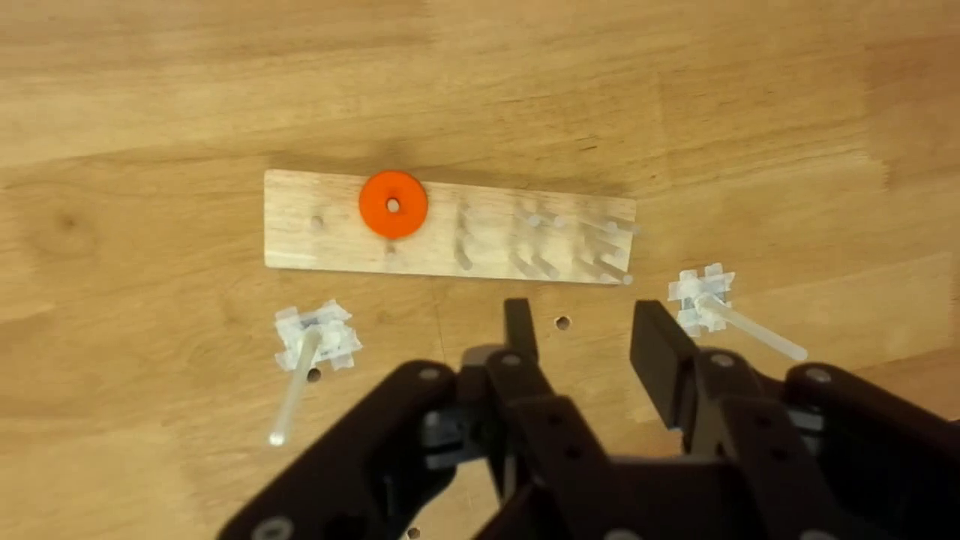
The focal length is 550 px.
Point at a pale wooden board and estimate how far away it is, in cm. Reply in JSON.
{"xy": [289, 243], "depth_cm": 30.1}
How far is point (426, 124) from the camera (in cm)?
31.3
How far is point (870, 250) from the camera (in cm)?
39.3
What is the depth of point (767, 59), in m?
0.35
